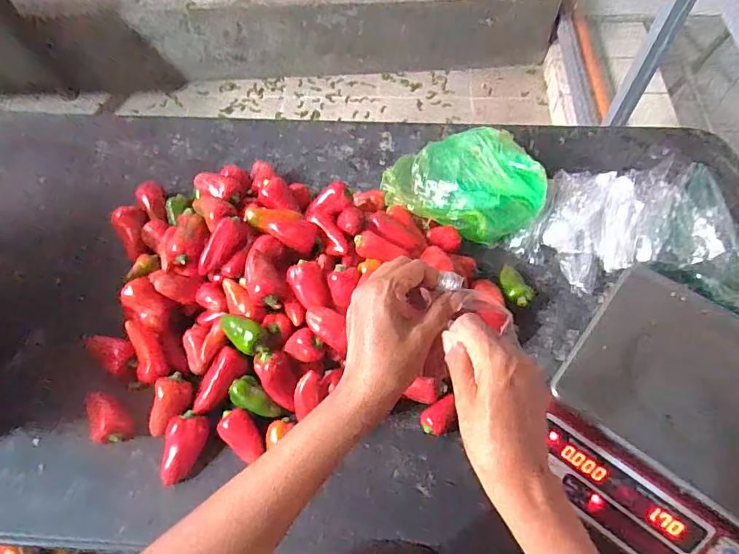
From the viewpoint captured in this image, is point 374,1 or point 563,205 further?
point 374,1

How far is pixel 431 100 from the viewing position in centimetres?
193.2

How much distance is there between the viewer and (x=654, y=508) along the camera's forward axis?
52.2cm

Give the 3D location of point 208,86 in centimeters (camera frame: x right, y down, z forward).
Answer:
(-69.1, -81.6, 201.6)

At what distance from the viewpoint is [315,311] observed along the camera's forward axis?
630 mm

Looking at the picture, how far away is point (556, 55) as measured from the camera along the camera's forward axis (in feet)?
5.98

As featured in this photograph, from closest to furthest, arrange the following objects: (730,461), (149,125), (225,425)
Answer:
(730,461)
(225,425)
(149,125)

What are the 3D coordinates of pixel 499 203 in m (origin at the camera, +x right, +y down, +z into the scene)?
(0.202, -0.114, 0.733)

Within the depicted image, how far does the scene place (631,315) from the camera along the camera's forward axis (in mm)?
589

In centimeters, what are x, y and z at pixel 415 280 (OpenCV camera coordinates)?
(3.8, 0.3, 38.2)

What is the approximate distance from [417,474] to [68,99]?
2.18 m

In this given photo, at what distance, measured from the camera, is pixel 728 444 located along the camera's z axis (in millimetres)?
517

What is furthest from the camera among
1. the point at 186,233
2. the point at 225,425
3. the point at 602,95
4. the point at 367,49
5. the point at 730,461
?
the point at 367,49

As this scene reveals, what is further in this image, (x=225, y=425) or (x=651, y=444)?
(x=225, y=425)

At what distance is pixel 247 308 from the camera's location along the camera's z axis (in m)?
0.65

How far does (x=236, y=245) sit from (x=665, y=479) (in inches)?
24.11

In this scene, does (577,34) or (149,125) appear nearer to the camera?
(149,125)

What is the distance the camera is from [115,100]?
2.01m

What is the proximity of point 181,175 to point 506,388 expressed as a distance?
748mm

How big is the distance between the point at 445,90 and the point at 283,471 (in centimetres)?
191.0

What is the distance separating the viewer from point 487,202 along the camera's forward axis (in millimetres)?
717

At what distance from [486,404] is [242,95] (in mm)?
1987

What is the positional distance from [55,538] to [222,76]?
1849 mm
